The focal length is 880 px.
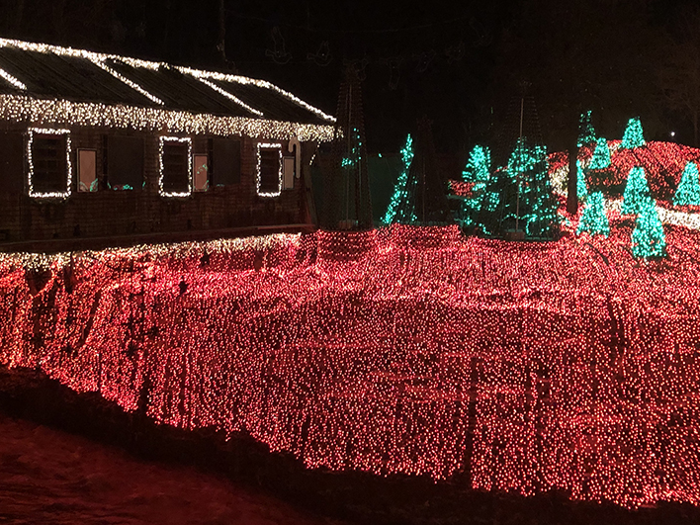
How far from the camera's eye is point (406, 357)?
1189cm

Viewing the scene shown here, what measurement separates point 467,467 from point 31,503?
4.82m

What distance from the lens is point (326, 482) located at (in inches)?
393

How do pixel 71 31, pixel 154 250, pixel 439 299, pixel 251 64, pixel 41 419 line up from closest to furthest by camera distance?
1. pixel 41 419
2. pixel 439 299
3. pixel 154 250
4. pixel 71 31
5. pixel 251 64

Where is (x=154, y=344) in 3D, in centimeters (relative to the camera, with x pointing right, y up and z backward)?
(-269, -113, -1195)

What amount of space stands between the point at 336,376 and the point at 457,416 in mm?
1639

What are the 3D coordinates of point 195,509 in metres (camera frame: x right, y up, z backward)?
(-1.69, -2.70, -9.58)

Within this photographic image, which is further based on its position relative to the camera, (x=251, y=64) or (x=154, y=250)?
(x=251, y=64)

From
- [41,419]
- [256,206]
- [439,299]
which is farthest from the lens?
[256,206]

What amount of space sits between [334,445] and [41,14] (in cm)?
2131

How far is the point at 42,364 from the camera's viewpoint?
43.1 feet

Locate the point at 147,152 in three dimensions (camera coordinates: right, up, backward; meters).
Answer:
(-4.19, 2.27, -17.89)

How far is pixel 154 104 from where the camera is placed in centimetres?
1725

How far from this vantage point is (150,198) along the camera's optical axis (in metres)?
18.1

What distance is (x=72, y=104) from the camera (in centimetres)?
1532

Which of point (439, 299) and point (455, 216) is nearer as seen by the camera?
point (439, 299)

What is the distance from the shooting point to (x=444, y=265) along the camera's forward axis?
1807 centimetres

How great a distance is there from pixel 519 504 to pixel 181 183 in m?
11.7

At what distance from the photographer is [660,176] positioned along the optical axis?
34431mm

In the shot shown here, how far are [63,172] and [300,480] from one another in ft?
27.9

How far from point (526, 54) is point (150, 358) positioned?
2747 centimetres

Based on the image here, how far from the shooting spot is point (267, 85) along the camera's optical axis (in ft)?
82.5

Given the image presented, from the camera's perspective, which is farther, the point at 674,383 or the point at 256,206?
the point at 256,206
